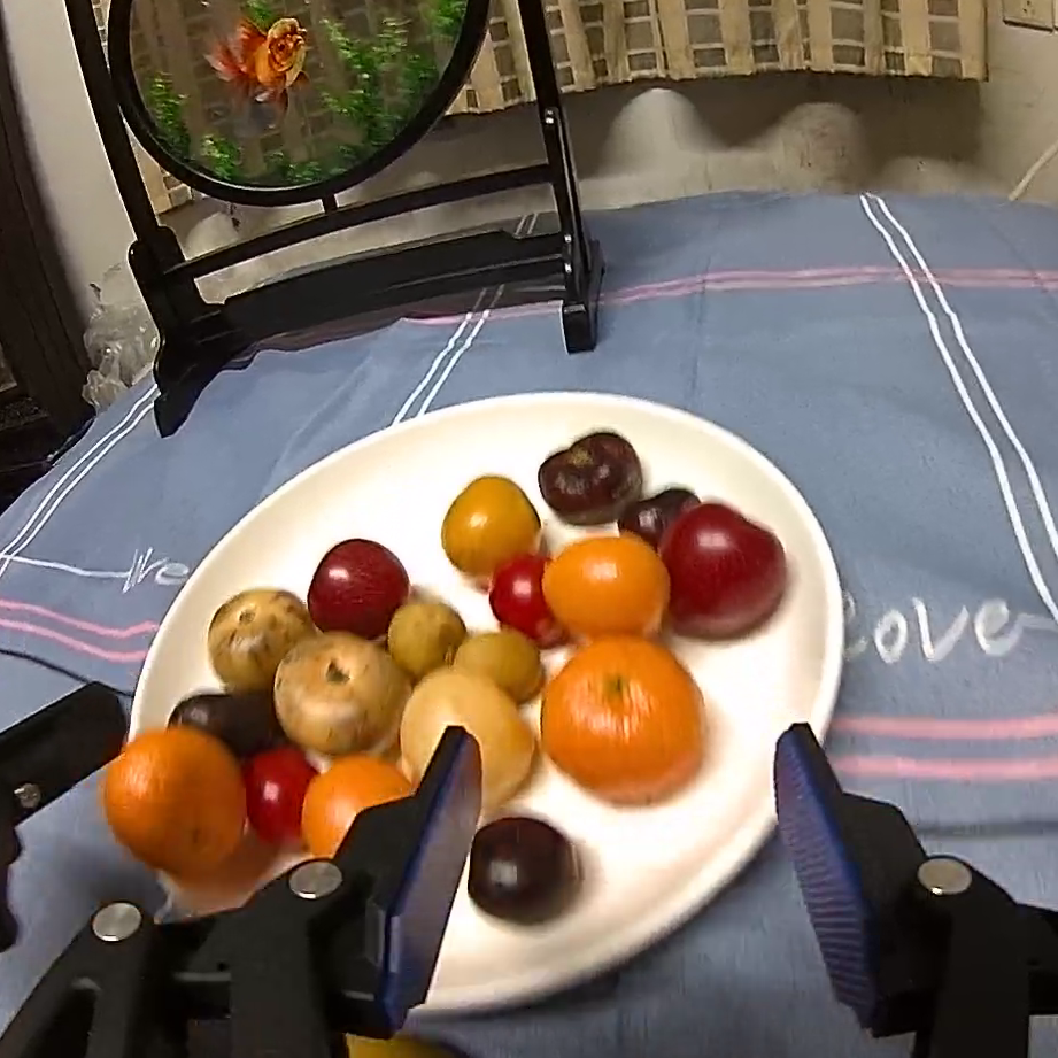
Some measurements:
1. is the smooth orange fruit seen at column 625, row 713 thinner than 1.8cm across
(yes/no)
No
